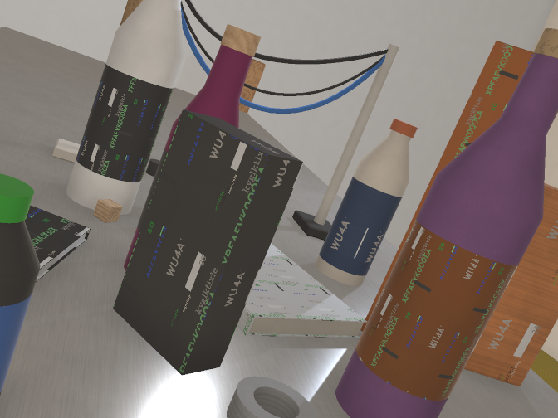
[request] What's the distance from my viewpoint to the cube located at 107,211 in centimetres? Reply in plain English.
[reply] It's about 62.9 centimeters away.
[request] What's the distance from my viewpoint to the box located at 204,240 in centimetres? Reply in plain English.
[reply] It's about 40.8 centimeters away.
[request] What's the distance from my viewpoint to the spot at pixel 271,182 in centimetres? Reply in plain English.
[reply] It's about 39.3 centimeters away.
